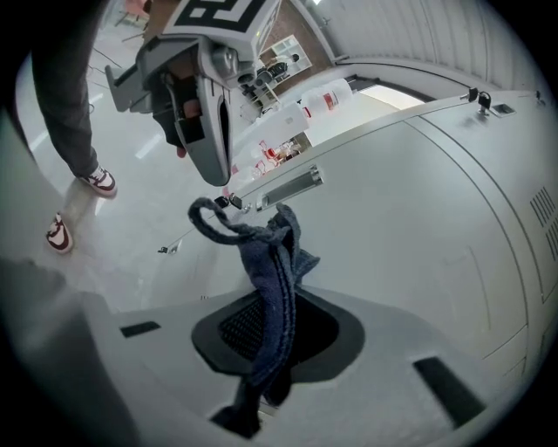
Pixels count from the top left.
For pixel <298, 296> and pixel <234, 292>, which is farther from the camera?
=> pixel <234, 292>
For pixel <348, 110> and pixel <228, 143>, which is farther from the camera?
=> pixel <348, 110>
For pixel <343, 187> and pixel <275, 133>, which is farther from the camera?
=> pixel <275, 133>
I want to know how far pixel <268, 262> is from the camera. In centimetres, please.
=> 8.8
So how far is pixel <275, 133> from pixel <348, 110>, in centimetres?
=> 105.5
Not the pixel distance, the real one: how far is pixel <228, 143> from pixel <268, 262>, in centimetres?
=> 13.5
